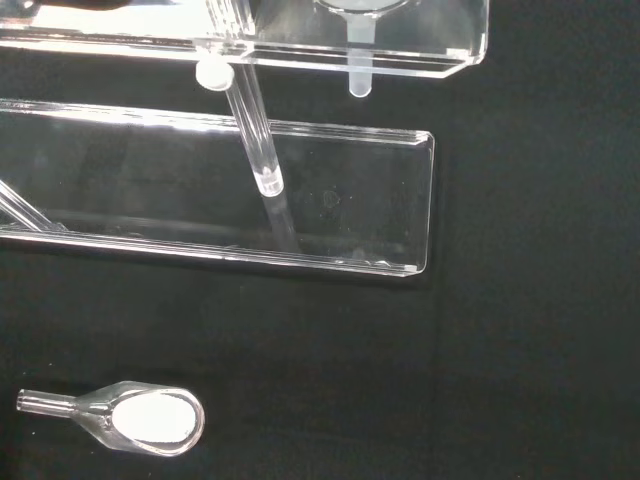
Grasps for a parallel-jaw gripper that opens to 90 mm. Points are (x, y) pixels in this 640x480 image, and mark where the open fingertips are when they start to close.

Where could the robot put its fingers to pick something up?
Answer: [[95, 469], [124, 362]]

